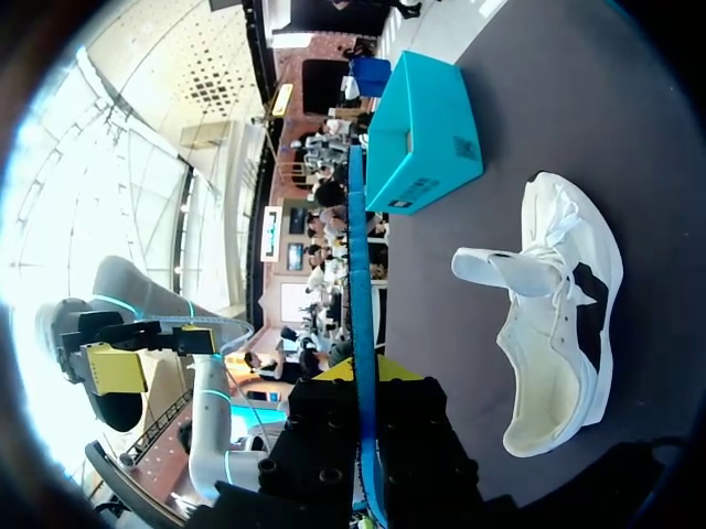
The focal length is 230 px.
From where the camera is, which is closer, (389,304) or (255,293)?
(389,304)

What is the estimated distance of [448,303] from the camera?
478 mm

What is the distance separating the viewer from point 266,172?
6.246 meters

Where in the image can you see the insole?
(361, 277)

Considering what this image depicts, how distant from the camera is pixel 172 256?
4.122m

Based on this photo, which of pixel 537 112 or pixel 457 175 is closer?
pixel 537 112

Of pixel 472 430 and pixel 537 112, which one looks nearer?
pixel 537 112

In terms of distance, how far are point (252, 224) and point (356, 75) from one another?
550.9cm

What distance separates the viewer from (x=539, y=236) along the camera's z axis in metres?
0.174

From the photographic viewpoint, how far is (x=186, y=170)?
4.168 m

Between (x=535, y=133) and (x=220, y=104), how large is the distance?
722.8cm

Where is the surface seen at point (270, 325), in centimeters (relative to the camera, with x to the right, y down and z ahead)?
(-304.4, 170.5, 666.5)

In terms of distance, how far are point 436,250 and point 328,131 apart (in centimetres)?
464.4

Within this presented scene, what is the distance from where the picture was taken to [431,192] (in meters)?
0.478

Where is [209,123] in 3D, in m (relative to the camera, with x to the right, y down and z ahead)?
(-4.393, -4.058, 4.295)

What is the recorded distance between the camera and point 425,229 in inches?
23.55

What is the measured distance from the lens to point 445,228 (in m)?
0.497

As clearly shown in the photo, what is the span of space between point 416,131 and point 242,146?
6.960 metres
